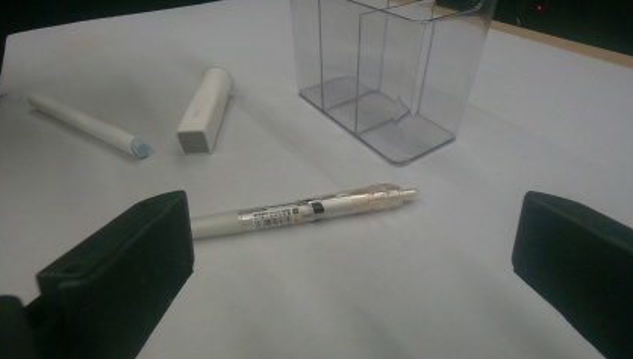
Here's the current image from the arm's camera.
(1) Tell me the distance from the viewpoint to the point at (255, 212).
[A] 101 mm
[B] 169 mm
Solution: [B] 169 mm
(2) How long would a straight line from the point at (347, 114) to the point at (206, 182) be?
[A] 104 mm
[B] 193 mm
Solution: [A] 104 mm
(3) Can you tell me which is farther away, the point at (317, 196) or the point at (249, 20)?
[A] the point at (317, 196)
[B] the point at (249, 20)
Solution: [B] the point at (249, 20)
(4) Which is closest to the camera between the point at (97, 29) and the point at (206, 182)?
[A] the point at (206, 182)
[B] the point at (97, 29)
Solution: [A] the point at (206, 182)
(5) How far away does the point at (433, 123) sit from the point where this was shot?
[A] 201 mm
[B] 431 mm
Solution: [A] 201 mm
(6) What's the distance between the point at (255, 212) and the point at (317, 196)?
[A] 39 mm
[B] 21 mm
Solution: [A] 39 mm
(7) What's the camera's distance to the point at (347, 114)?
[A] 229 mm
[B] 404 mm
[C] 1260 mm
[D] 714 mm
Solution: [A] 229 mm
